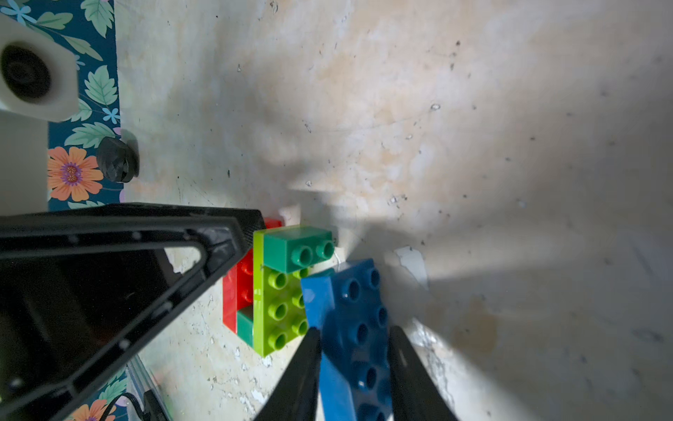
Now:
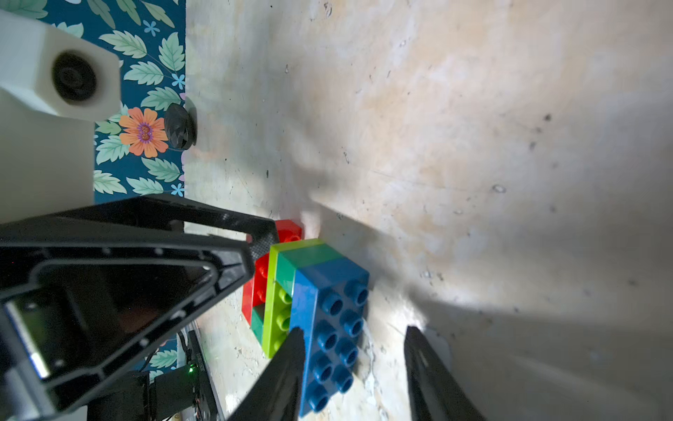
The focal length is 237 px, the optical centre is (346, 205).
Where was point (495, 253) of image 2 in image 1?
[442, 158]
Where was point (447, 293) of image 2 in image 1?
[411, 208]
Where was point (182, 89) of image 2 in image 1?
[116, 124]
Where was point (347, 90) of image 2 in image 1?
[301, 69]
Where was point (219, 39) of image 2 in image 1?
[160, 61]
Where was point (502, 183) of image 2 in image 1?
[436, 101]
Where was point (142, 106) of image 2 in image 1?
[66, 145]
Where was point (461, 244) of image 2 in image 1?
[416, 162]
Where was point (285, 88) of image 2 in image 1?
[240, 85]
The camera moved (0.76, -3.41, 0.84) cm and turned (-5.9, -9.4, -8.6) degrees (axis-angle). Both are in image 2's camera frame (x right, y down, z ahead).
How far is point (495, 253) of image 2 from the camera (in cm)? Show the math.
Same point in image 1: (442, 158)
Lens distortion: small
Without the rotation = (442, 158) rotated by (5.9, 9.4, 8.6) degrees = (503, 147)
Parallax in y = 147 - 253 = -106 px
Pixels from centre = 147 - 205 = -58 px
Depth = (focal length × move down - pixels from centre × move ahead) / parallax = (237 × (-3.41) - (-58) × 0.84) / (-106) = (-808.17 - (-48.72)) / (-106) = -759.45 / (-106) = 7.2 cm
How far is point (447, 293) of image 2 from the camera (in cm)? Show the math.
Same point in image 1: (411, 208)
Lens distortion: small
Without the rotation = (411, 208) rotated by (5.9, 9.4, 8.6) degrees = (456, 196)
Parallax in y = 196 - 293 = -97 px
Pixels from centre = 196 - 205 = -9 px
Depth = (focal length × move down - pixels from centre × move ahead) / parallax = (237 × (-3.41) - (-9) × 0.84) / (-97) = (-808.17 - (-7.56)) / (-97) = -800.61 / (-97) = 8.3 cm
